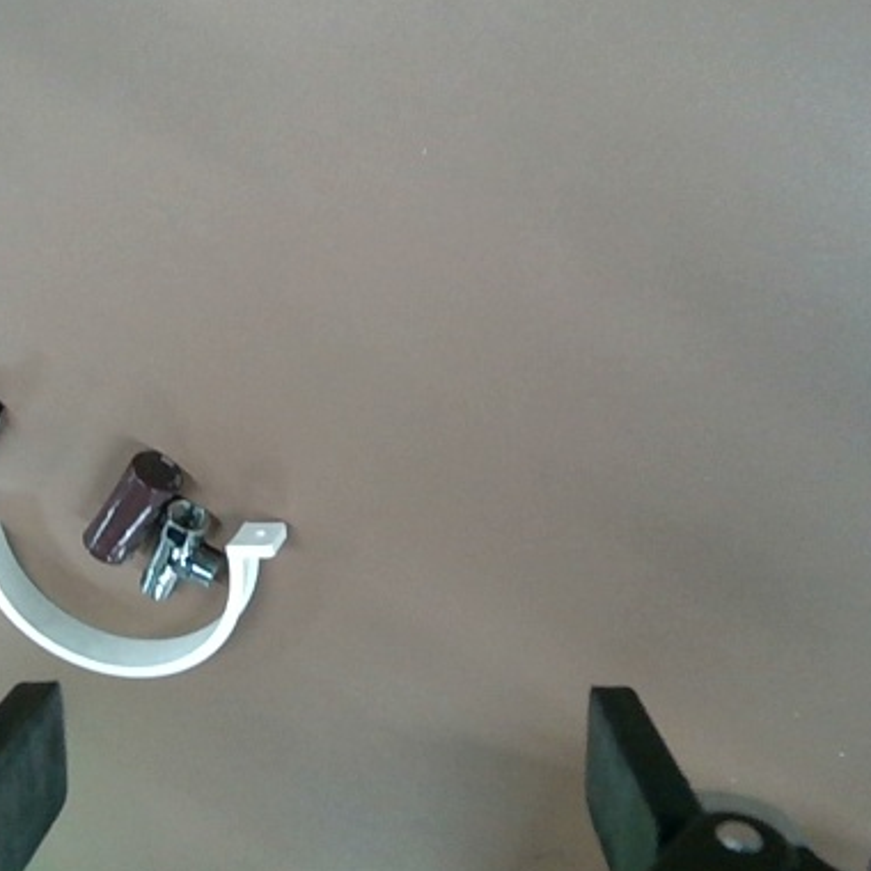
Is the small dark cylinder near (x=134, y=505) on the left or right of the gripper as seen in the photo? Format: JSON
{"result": "left"}
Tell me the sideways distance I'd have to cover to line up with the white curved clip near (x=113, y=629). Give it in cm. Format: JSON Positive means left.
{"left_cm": 14.9}
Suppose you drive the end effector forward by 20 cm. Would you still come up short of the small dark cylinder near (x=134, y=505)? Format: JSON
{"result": true}
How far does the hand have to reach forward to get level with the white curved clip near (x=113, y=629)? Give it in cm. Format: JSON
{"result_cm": 35.4}
